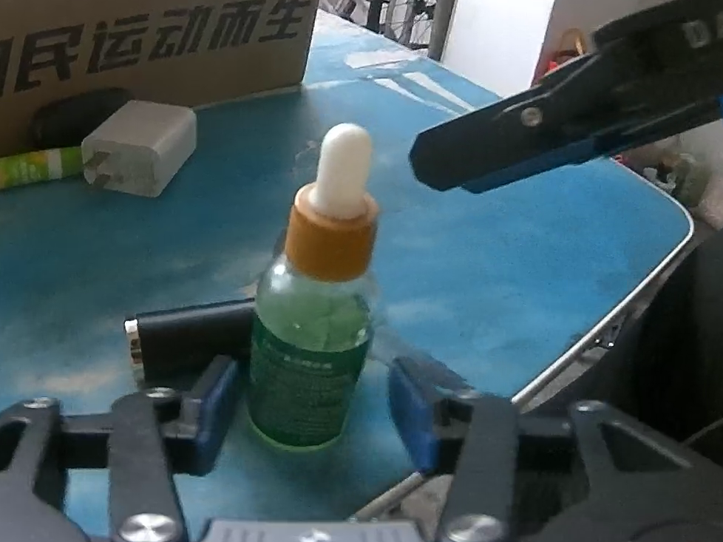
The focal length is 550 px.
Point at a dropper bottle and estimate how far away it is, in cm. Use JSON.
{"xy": [313, 301], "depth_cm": 13.1}
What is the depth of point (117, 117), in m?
0.268
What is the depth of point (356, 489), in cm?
15.4
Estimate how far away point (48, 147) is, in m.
0.270
